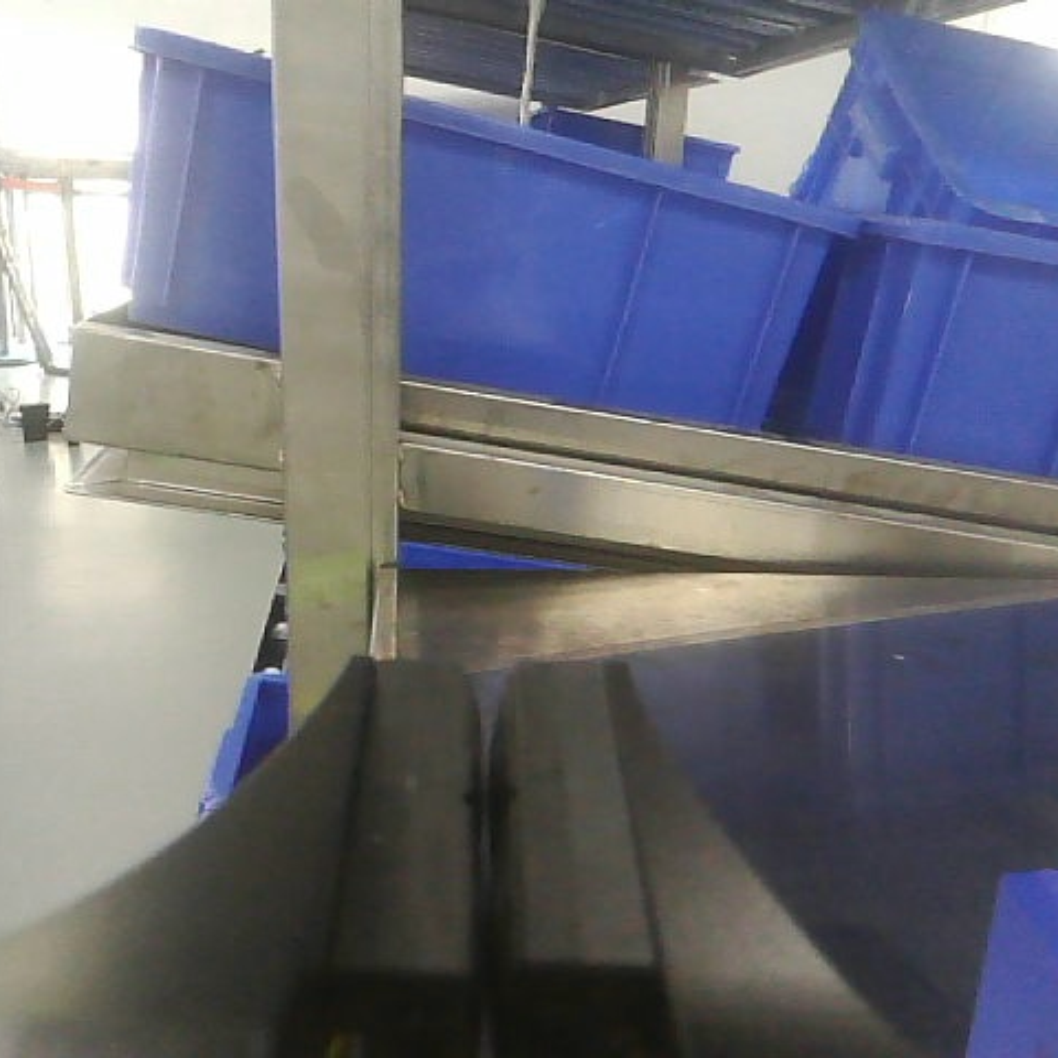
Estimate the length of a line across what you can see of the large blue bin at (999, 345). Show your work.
Physical size ≈ 14.1 cm
Edges: (980, 463), (1017, 237)
Apparent size = √((1017 − 980)² + (463 − 237)²) = 229 px
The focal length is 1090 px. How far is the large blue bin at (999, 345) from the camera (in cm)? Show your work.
Distance from the camera = focal length × physical size / apparent size = 1090 × 14.1 / 229 = 67.1 cm
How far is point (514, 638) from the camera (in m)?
0.53
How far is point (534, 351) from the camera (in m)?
0.70
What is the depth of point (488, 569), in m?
0.62
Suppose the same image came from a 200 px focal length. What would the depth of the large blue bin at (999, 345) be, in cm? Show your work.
Distance from the camera = focal length × physical size / apparent size = 200 × 14.1 / 229 = 12.3 cm
